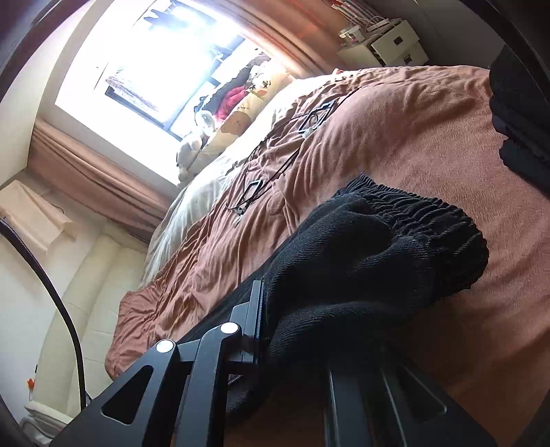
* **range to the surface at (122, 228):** 1.44 m
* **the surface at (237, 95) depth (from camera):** 1.34 m
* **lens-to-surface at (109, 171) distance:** 1.17 m
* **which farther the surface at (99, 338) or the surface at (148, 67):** the surface at (148, 67)
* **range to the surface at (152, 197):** 1.32 m
